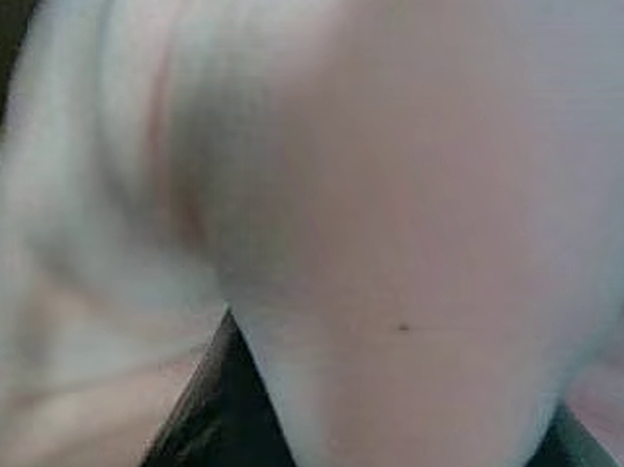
Query: What's the 3D distance point x=59, y=112 to point x=153, y=98, in centimetres? Roughly is fine. Digits only.
Result: 2
Query: What's the depth of point x=24, y=387 in this frame, in centimetres? Roughly is fine. Digits only.
Result: 12
Query: is point x=394, y=83 more distant from the lens than point x=130, y=301
Result: no
Query: In this image, which is closer: point x=568, y=192 or point x=59, y=112?
Result: point x=568, y=192
Query: Need depth of point x=190, y=145 from the camera. Measure in centimetres. Roughly is fine. Digits only.
Result: 8
